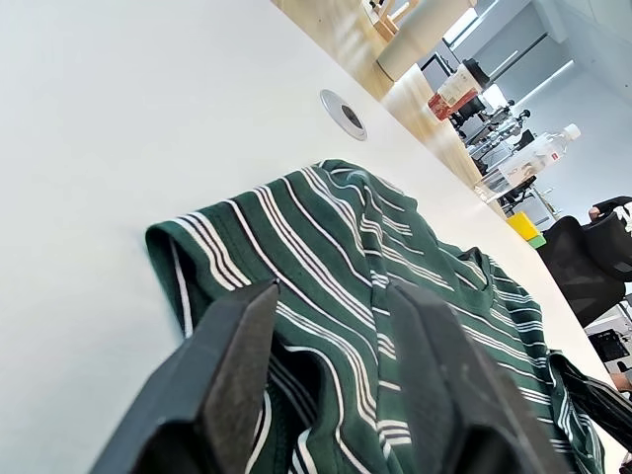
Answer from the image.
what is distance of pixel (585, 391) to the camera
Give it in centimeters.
27.6 centimeters.
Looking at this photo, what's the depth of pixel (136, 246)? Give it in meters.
Roughly 0.103 meters from the viewpoint.
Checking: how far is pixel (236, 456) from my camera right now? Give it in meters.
It's roughly 0.064 meters from the lens.
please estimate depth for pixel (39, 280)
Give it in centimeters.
Approximately 7.9 centimeters.
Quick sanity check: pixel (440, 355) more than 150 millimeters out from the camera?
no
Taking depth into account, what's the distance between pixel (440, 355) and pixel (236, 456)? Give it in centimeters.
Looks like 4.8 centimeters.
